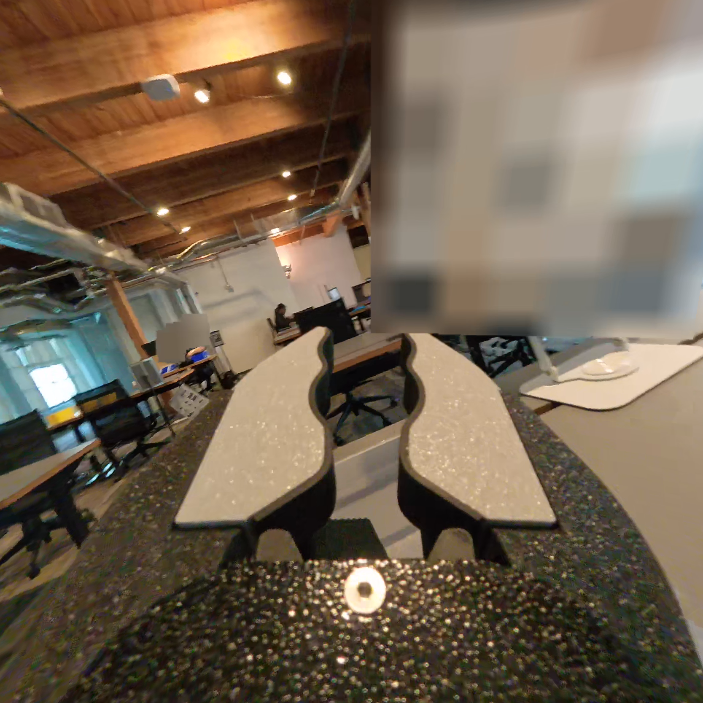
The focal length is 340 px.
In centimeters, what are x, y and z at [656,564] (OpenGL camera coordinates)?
(5.1, -3.5, -5.2)

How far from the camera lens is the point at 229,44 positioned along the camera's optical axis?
291.1cm

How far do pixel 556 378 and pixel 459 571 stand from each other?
56.9cm

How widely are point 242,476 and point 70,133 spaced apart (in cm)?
513.5

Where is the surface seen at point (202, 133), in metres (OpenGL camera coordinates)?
(-1.663, 2.456, -4.047)

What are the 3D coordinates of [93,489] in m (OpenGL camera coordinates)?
(-2.675, -1.463, -3.670)

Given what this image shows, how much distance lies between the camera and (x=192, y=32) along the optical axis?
9.382ft

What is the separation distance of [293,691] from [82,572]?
0.040m

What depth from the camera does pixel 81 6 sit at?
2.549 metres

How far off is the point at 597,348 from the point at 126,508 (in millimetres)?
732

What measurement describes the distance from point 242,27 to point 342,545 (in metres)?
3.937

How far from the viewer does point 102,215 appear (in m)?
5.054

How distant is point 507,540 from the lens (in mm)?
57

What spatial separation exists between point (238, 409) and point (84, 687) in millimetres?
53

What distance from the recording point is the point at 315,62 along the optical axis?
148.70 inches

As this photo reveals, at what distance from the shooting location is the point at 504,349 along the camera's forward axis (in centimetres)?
280.9

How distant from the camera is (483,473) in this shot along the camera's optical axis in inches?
2.67

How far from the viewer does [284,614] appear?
0.150 feet
